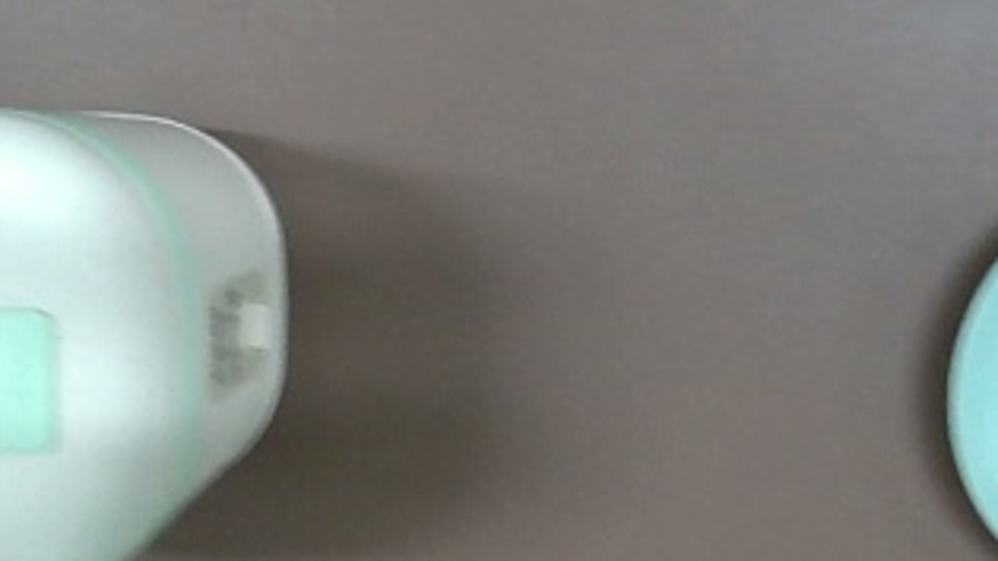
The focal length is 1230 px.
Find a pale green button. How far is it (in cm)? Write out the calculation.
Location: (14, 340)
Edges: (14, 309), (14, 451)
Apparent span = 451 − 309 = 142 px
True span ≈ 4.5 cm
Depth = focal length × true span / apparent span = 1230 × 4.5 / 142 = 39.0 cm
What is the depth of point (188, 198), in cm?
43.0
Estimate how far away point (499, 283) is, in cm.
54.7
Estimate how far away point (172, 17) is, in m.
0.537
